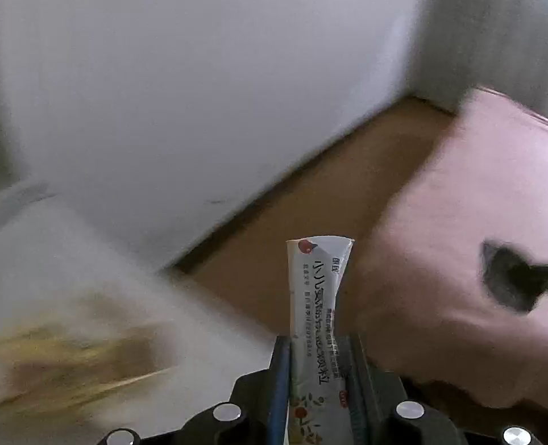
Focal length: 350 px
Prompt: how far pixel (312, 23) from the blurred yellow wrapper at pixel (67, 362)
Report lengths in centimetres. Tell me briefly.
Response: Around 116.6 centimetres.

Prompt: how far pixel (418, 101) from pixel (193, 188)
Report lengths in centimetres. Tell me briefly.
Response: Around 226.2 centimetres.

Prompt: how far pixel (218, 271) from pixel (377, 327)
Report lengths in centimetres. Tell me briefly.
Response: Around 58.5 centimetres.

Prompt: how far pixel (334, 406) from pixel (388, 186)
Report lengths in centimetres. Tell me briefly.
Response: Around 153.0 centimetres.

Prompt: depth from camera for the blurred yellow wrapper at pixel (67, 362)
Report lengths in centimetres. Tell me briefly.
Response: I'd estimate 17.9 centimetres.

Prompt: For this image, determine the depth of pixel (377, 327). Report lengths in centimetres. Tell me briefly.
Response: I'd estimate 67.3 centimetres.

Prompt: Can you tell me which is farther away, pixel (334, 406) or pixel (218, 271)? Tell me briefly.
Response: pixel (218, 271)

